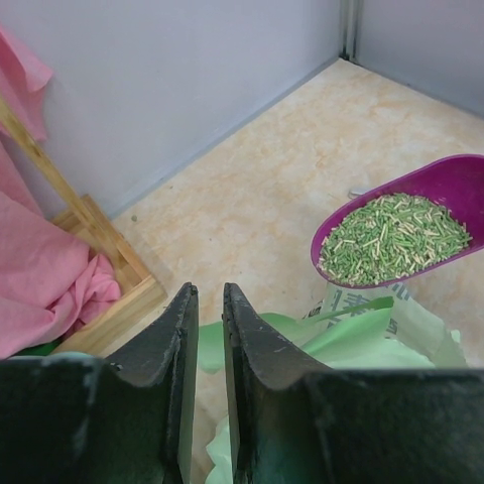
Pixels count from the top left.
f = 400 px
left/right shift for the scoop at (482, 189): Right 16.2cm.
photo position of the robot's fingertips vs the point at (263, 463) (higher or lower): Higher.
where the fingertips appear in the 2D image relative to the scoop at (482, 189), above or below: Below.
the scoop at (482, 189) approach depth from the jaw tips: 9.5cm.
